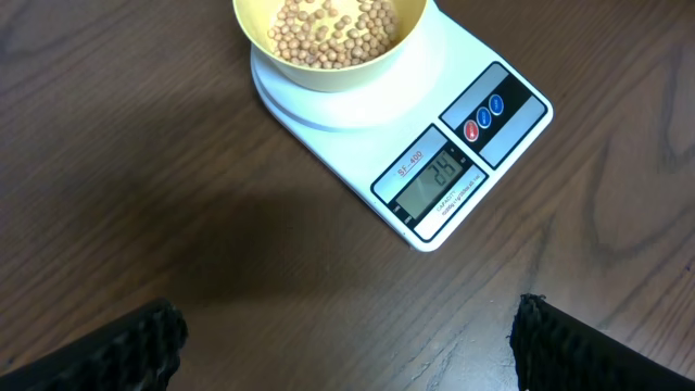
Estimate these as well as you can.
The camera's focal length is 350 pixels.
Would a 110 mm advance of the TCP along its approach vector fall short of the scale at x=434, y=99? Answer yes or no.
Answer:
yes
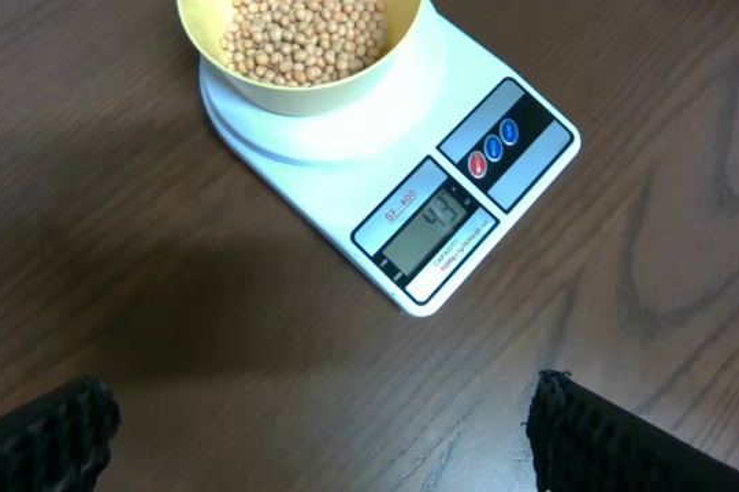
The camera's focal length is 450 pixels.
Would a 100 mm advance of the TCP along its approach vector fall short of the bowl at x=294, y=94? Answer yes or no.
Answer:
yes
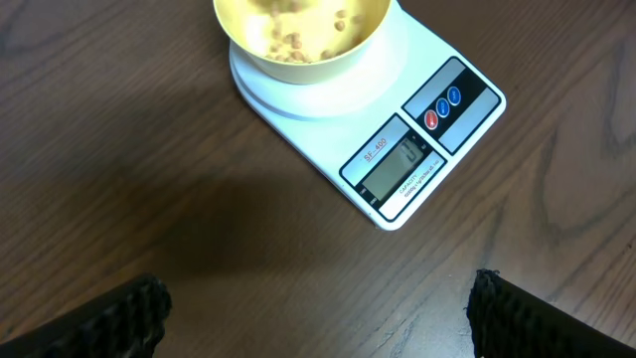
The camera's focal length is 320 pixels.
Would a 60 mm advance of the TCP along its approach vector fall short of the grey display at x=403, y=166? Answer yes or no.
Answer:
yes
